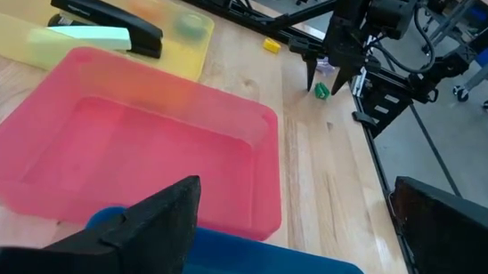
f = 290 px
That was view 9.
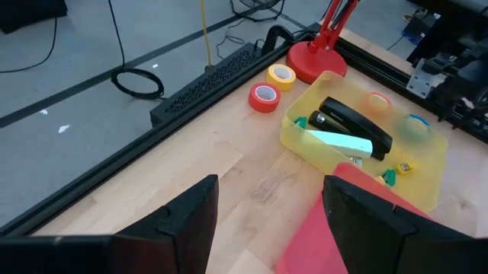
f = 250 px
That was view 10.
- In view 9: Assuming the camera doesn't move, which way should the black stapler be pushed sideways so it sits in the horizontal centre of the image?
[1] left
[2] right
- [2] right
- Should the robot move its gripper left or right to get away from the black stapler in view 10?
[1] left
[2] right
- [1] left
